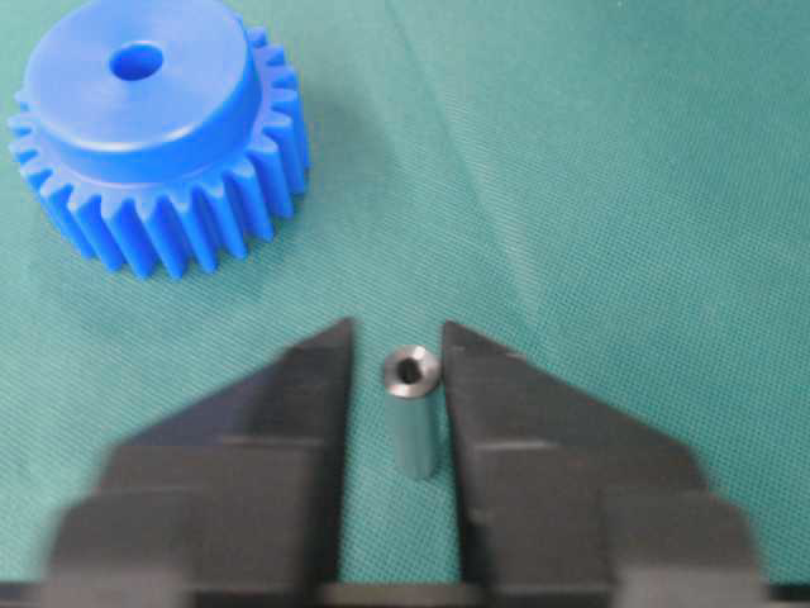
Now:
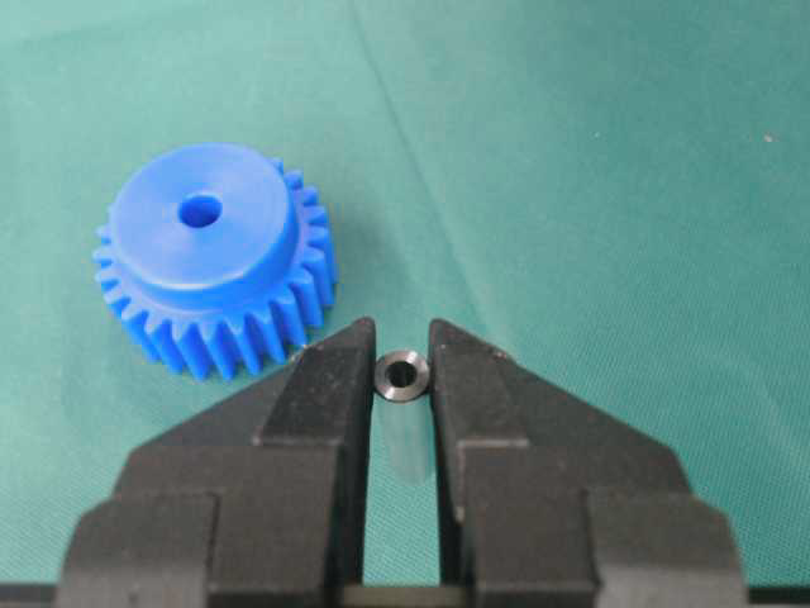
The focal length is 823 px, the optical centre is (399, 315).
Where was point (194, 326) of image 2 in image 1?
[128, 203]
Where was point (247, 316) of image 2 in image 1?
[195, 190]
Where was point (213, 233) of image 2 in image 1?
[151, 87]
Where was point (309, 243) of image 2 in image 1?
[273, 107]
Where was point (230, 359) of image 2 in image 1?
[177, 247]
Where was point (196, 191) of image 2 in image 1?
[133, 40]
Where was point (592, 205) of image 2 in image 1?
[615, 80]
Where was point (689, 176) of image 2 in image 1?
[729, 48]
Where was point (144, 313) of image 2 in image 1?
[68, 188]
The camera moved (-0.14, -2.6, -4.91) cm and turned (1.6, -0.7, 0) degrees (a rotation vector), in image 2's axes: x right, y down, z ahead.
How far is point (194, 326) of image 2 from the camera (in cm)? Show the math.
Match in image 1: (128, 203)
Lens distortion: small
Without the rotation = (128, 203) rotated by (-1.6, 0.7, 0) degrees = (140, 227)
Shift in y = 227 - 326 = -99 px
Pixels from centre = 227 - 315 = -88 px
Depth = (focal length * move down - pixels from centre * move ahead) / shift = (823 * (-2.6) - (-88) * (-4.91)) / (-99) = (-2139.8 - 432.08) / (-99) = -2571.88 / (-99) = 26.0 cm
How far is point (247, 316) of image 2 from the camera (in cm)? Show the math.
Match in image 1: (195, 190)
Lens distortion: small
Without the rotation = (195, 190) rotated by (-1.6, 0.7, 0) degrees = (206, 214)
Shift in y = 214 - 316 = -102 px
Pixels from centre = 214 - 315 = -101 px
Depth = (focal length * move down - pixels from centre * move ahead) / shift = (823 * (-2.6) - (-101) * (-4.91)) / (-102) = (-2139.8 - 495.91) / (-102) = -2635.71 / (-102) = 25.8 cm
